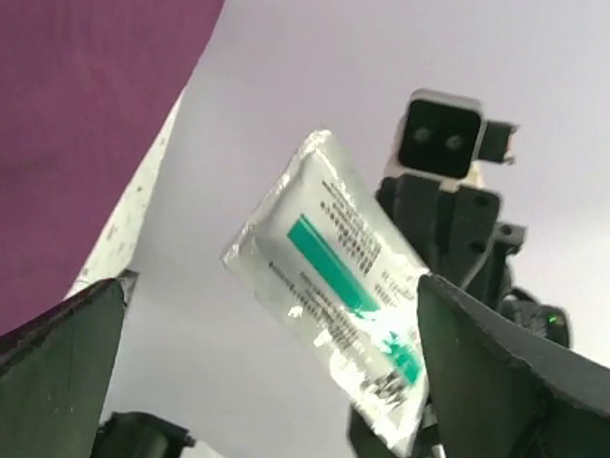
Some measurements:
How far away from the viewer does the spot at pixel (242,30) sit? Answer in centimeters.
approx. 70.7 centimeters
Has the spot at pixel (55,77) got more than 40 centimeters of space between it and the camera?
no
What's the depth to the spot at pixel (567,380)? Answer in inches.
approx. 3.3 inches
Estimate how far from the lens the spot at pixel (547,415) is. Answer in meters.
approx. 0.076 meters
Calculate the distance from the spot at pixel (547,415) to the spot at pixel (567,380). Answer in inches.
approx. 0.4 inches
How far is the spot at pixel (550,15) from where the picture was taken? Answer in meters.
approx. 0.687 meters
